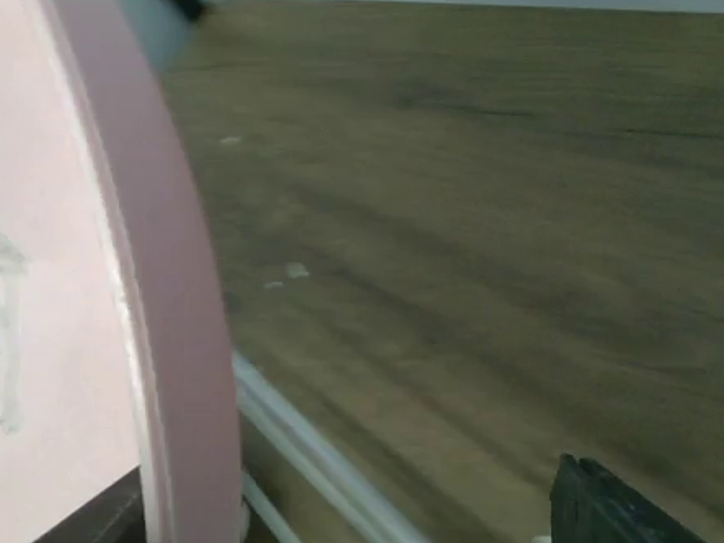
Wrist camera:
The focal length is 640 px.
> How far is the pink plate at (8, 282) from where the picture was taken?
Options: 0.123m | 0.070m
0.123m
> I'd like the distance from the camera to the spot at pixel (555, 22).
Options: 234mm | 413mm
413mm
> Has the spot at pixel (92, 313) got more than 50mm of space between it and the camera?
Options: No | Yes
Yes
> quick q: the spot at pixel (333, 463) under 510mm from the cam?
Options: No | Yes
Yes
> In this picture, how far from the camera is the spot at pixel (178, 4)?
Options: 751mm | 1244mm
751mm
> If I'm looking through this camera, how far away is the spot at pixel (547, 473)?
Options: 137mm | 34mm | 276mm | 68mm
276mm
